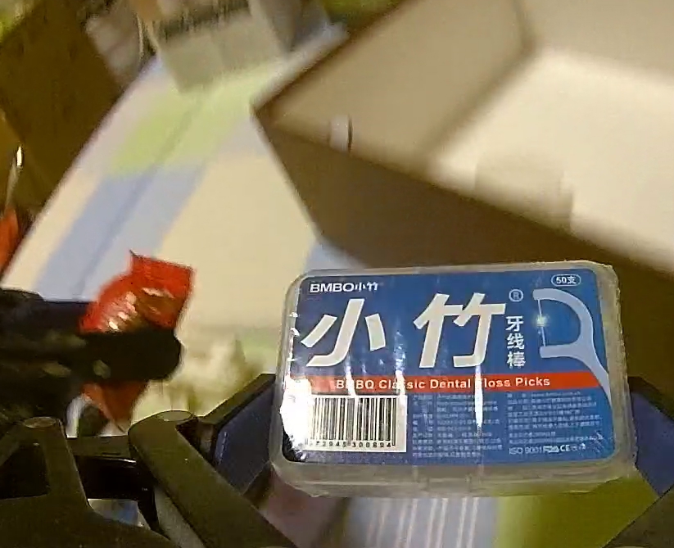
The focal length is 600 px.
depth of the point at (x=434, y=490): 4.7in
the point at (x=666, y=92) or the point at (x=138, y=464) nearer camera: the point at (x=138, y=464)
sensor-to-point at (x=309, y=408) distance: 5.0in
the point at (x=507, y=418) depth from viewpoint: 4.5in
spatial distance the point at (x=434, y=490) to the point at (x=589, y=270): 2.3in
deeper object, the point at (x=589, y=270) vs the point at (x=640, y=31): the point at (x=640, y=31)
